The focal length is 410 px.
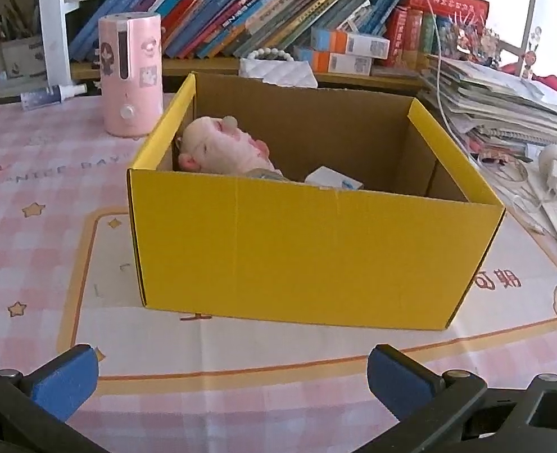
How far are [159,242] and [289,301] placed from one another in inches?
3.88

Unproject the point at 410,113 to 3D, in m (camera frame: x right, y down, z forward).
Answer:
(0.141, -0.120, 0.422)

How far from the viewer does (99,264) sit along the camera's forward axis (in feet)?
1.091

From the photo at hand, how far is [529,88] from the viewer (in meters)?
0.598

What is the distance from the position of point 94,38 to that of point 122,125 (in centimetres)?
30.7

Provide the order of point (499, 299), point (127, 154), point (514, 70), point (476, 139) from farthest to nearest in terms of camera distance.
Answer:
1. point (514, 70)
2. point (476, 139)
3. point (127, 154)
4. point (499, 299)

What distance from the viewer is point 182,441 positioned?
22.6 cm

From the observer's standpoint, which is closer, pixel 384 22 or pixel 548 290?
pixel 548 290

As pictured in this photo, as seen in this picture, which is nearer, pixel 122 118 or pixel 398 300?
pixel 398 300

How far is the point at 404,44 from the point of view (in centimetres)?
80.9

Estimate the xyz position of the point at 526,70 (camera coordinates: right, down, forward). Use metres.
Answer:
(0.556, -0.346, 0.767)

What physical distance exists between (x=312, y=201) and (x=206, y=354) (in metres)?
0.126

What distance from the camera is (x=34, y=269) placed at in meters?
0.315

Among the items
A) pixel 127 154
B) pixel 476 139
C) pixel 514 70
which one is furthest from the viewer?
pixel 514 70

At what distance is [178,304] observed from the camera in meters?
0.297

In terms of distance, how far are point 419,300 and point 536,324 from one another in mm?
152

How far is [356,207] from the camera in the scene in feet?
0.805

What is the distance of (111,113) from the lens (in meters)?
0.518

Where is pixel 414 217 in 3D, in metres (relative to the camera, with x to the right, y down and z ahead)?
(0.084, -0.006, 0.250)

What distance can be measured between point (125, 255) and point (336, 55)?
1.902 feet

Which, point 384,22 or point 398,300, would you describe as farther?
point 384,22

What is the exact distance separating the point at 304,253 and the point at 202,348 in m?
0.097

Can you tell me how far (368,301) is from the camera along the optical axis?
292 mm
